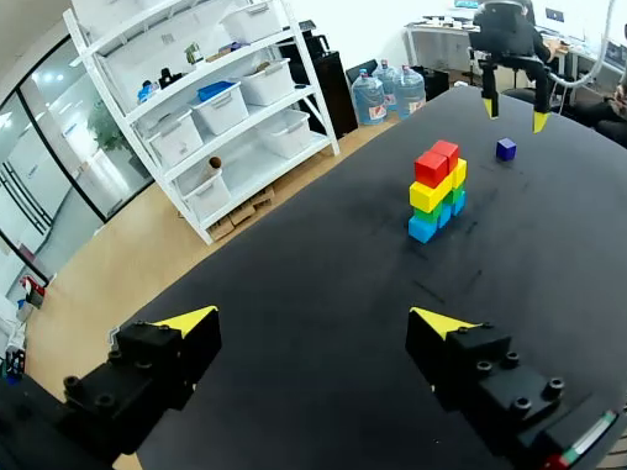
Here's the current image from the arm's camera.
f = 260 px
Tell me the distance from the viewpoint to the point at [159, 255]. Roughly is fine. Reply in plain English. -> The camera is separated from the point at [159, 255] by 1.7 m.
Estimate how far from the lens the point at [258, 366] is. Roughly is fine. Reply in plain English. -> The point at [258, 366] lies at roughly 0.3 m from the camera.
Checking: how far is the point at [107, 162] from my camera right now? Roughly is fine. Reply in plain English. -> The camera sees the point at [107, 162] at a depth of 2.2 m.
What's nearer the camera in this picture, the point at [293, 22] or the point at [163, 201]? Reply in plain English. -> Measured from the camera, the closer of the point at [293, 22] and the point at [163, 201] is the point at [293, 22].
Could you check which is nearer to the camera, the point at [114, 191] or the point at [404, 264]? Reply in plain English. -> Of the point at [114, 191] and the point at [404, 264], the shallower in depth is the point at [404, 264].
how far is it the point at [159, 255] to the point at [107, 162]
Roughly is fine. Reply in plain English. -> The distance from the point at [159, 255] to the point at [107, 162] is 1.6 m.
